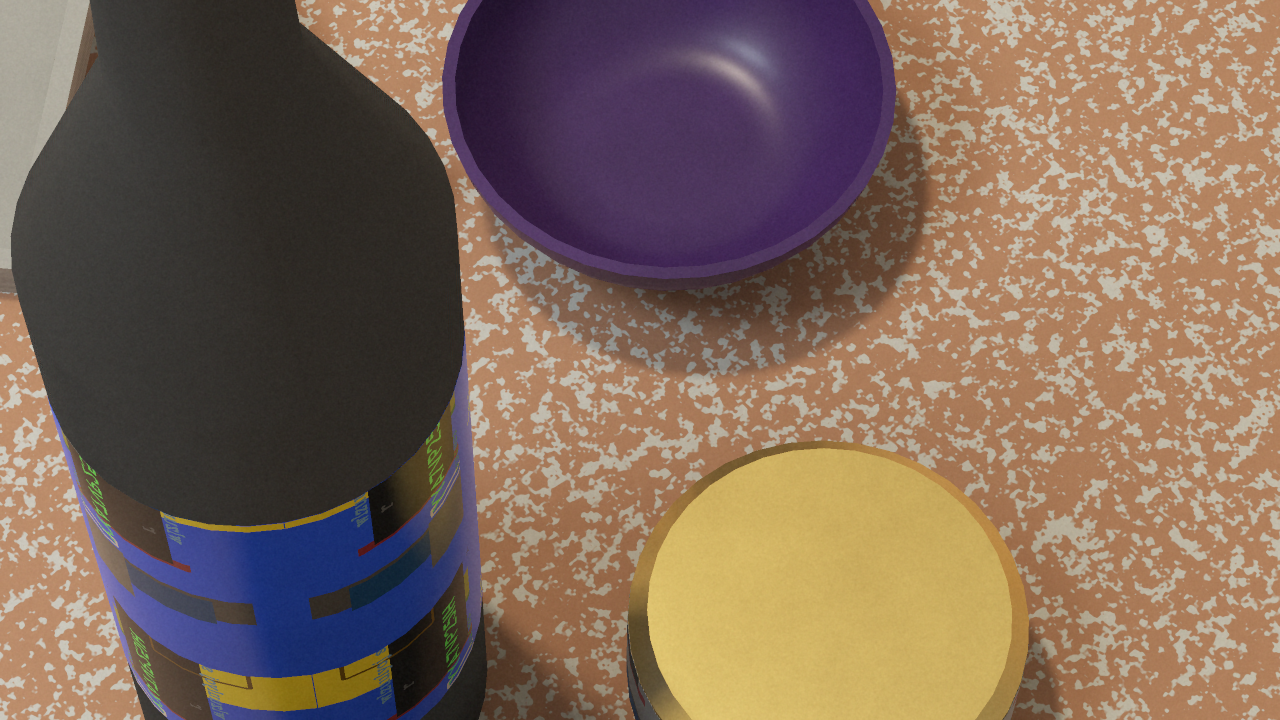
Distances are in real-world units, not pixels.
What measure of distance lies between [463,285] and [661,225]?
0.049m

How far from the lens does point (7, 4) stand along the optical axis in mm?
810

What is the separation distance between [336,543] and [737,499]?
0.461ft

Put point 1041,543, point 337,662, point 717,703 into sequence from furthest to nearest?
point 1041,543 → point 717,703 → point 337,662

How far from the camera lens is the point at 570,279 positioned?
0.778 m

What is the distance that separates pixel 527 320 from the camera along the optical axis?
77.2cm

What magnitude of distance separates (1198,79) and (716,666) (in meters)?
0.213

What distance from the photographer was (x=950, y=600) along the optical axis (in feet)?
2.297

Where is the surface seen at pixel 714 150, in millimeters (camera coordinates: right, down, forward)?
(18, -50, 791)

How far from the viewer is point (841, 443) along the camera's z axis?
721 mm

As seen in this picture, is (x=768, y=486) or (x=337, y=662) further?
(x=768, y=486)

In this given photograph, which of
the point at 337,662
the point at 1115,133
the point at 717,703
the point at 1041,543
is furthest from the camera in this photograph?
the point at 1115,133

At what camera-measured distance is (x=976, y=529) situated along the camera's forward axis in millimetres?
708

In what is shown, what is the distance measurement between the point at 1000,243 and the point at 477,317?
4.92 inches

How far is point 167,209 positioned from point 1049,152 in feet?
1.070

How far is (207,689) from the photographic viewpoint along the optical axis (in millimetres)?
647

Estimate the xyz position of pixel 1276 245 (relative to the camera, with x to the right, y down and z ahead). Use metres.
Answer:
(0.151, -0.027, 0.785)

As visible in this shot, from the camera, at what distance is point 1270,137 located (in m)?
0.799

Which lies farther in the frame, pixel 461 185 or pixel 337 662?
pixel 461 185

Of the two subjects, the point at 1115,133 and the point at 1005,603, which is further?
the point at 1115,133

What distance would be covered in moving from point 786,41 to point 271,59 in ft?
1.012

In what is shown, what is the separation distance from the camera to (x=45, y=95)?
0.797 m

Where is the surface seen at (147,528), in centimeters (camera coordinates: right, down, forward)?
(-8.8, 3.0, 58.9)
